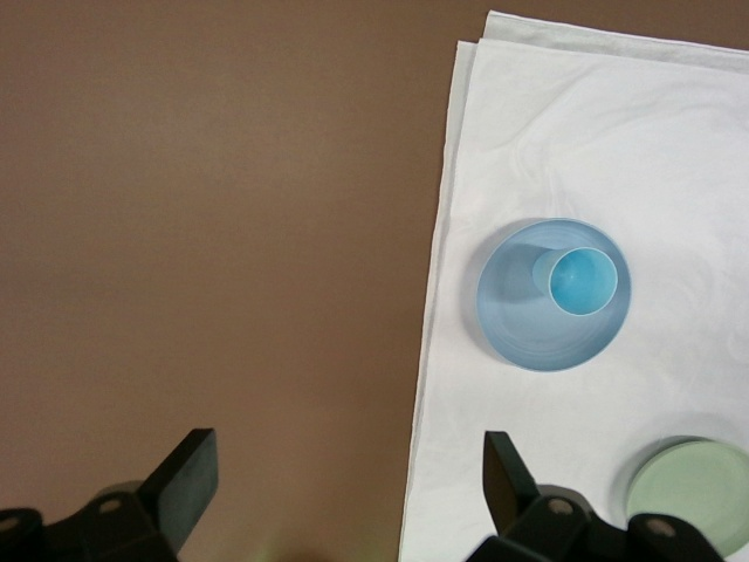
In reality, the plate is 7.8 inches wide.
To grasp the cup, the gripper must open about 3.6 inches.
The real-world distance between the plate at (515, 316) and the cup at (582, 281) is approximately 3.6 inches.
